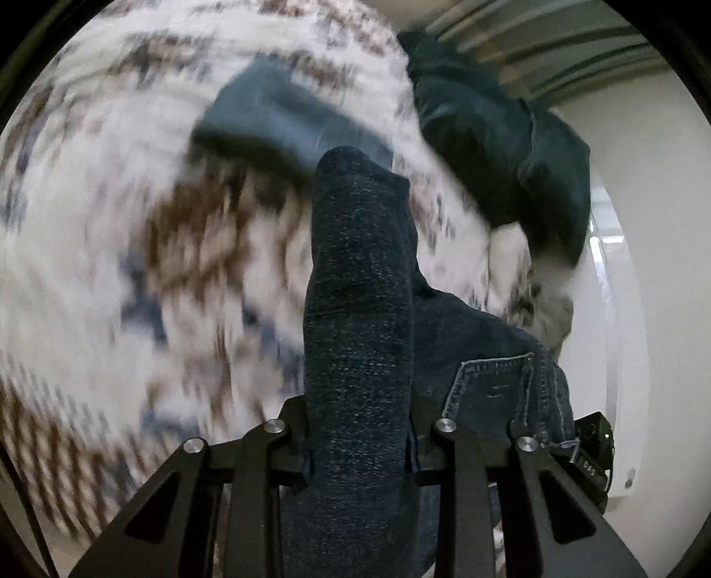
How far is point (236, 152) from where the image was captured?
0.293 m

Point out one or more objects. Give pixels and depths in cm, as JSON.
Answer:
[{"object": "pants", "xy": [484, 355], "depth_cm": 17.8}, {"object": "brown-and-blue patterned blanket", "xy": [133, 248], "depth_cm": 21.5}]

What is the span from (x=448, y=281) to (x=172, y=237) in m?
0.492

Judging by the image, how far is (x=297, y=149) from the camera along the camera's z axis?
0.319 metres

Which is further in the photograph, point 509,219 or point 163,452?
point 509,219

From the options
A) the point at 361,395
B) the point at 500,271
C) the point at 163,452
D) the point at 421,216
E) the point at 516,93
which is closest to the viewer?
the point at 361,395

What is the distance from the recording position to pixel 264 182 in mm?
326

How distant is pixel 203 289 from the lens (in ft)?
0.862

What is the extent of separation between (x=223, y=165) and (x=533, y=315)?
77.8cm

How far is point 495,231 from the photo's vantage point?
0.679 metres

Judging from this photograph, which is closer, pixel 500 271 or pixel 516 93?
pixel 500 271

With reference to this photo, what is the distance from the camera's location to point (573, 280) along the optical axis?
29.70 inches

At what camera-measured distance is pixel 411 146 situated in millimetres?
576

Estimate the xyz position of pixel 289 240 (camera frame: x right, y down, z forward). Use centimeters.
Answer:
(-8.8, -7.8, 33.6)

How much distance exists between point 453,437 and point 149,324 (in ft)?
0.946

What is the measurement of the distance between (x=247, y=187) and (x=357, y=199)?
0.279 m

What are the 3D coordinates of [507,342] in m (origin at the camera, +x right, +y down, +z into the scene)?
(0.114, 0.032, 0.182)

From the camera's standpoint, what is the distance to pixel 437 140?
0.593 meters
